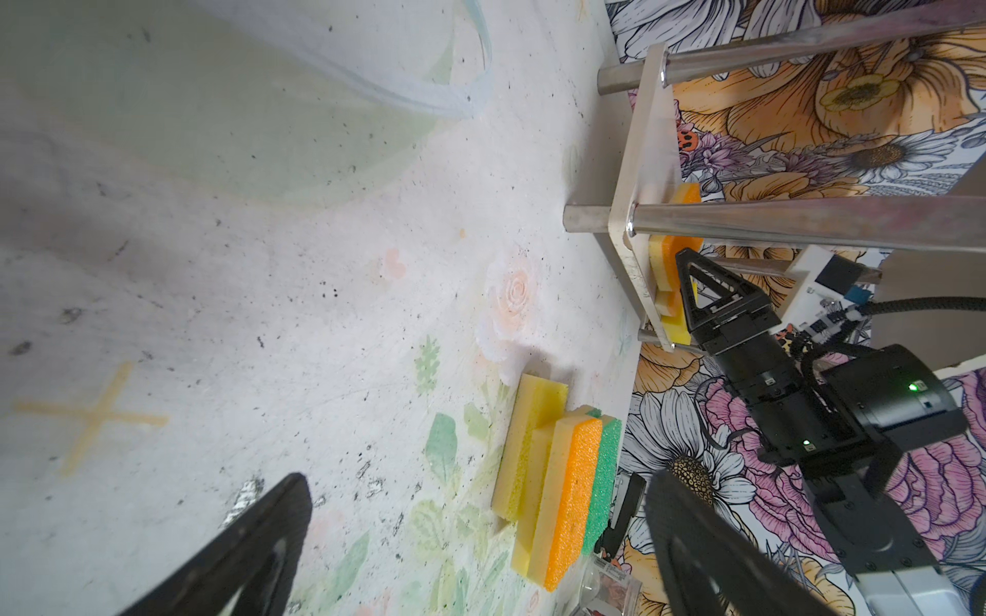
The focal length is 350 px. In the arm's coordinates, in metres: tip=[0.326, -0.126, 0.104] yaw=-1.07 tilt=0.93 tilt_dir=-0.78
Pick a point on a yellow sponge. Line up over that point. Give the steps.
Yellow sponge: at (539, 405)
Spot straight below the gripper: (308, 386)
Offset right in the picture ~ 0.184 m
Offset up in the picture ~ -0.086 m
Picture right, in the arm's axes = (cos(yaw), sin(yaw)) = (cos(-1.07), sin(-1.07)) = (0.480, -0.877)
Picture up, in the arm's axes = (-sin(yaw), cos(yaw)) = (0.877, 0.480)
Move = offset right * picture right + offset up * picture up = 0.184 * (0.480, -0.877) + (-0.086) * (0.877, 0.480) = (0.013, -0.203) m
Goal = tip + move = (0.326, -0.126) + (0.013, -0.203) = (0.339, -0.329) m
Length of the move = sqrt(0.013**2 + (-0.203)**2) = 0.203 m
Lined up before the move (within 0.02 m)? 0.203 >= 0.02, so no
